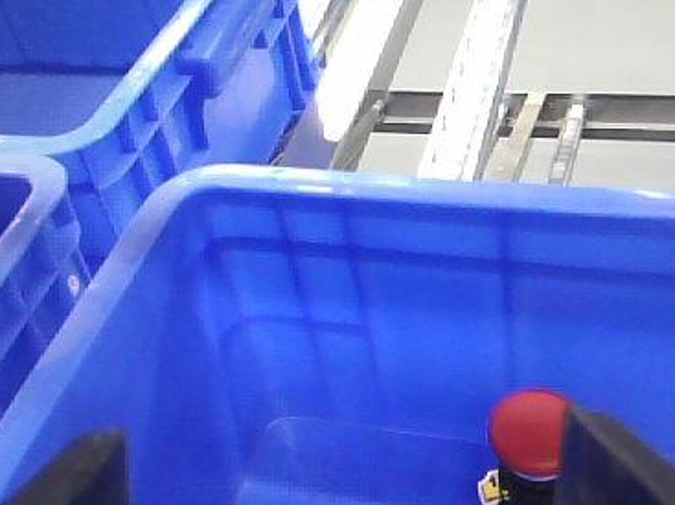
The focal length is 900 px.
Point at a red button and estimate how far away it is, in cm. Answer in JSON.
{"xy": [526, 417], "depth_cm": 35.0}
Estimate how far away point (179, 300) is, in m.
0.365
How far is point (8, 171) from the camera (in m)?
0.387
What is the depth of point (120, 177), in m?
0.421
